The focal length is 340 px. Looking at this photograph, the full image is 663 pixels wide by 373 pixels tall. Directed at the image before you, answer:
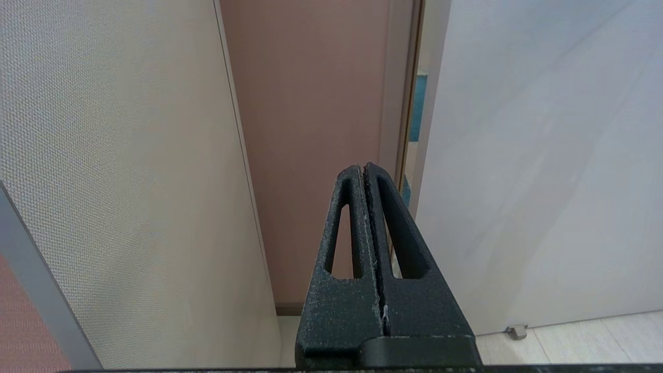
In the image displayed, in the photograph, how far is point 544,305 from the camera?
742 mm

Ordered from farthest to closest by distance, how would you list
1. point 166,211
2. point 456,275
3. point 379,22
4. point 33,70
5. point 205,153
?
point 456,275 → point 379,22 → point 205,153 → point 166,211 → point 33,70

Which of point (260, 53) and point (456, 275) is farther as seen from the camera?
point (456, 275)

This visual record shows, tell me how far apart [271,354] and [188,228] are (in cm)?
50.3

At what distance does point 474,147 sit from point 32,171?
505 millimetres

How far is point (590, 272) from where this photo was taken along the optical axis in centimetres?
68.3

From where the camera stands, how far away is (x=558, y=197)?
0.57 meters

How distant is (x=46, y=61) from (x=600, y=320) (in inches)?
42.68

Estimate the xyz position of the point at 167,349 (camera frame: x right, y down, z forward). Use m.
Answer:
(-0.152, 0.146, 0.310)

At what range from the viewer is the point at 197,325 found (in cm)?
37.3

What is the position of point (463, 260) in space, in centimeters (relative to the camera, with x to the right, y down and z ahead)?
(25.5, 13.2, 64.8)

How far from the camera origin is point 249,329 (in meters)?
0.57

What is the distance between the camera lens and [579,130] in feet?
1.63

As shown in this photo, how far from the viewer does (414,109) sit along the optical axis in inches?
21.56

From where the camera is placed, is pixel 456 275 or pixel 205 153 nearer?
pixel 205 153

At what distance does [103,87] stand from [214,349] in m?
0.33

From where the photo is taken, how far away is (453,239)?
614mm

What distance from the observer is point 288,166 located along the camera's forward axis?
2.148ft

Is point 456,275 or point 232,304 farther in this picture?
point 456,275

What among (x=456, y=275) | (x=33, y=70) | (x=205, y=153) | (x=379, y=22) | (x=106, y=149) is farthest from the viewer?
(x=456, y=275)

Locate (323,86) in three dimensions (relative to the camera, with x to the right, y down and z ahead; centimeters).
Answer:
(-1.3, -17.8, 56.7)

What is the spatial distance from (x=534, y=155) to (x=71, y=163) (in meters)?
0.57

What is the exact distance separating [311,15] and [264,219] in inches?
16.34
